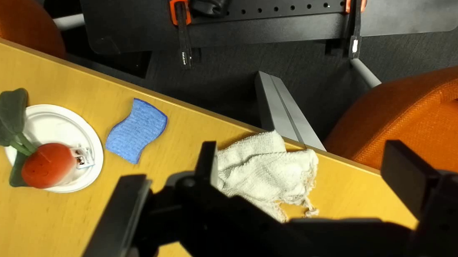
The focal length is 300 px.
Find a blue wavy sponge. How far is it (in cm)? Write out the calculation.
Location: (137, 130)
Opposite edges: (121, 121), (150, 142)
Size in pixels = sqrt((150 - 121)^2 + (142 - 121)^2) = 36 px
Real size ≈ 6.0 cm
Distance = focal length * real size / size in pixels = 300 * 6.0 / 36 = 50.0 cm
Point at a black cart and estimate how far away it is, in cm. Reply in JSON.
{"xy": [272, 30], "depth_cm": 48.9}
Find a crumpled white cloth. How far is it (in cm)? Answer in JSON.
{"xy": [268, 170], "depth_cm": 54.0}
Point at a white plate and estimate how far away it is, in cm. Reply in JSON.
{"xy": [91, 137], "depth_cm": 54.7}
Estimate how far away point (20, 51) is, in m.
0.503
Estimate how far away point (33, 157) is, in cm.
50.5
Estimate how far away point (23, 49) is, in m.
0.507
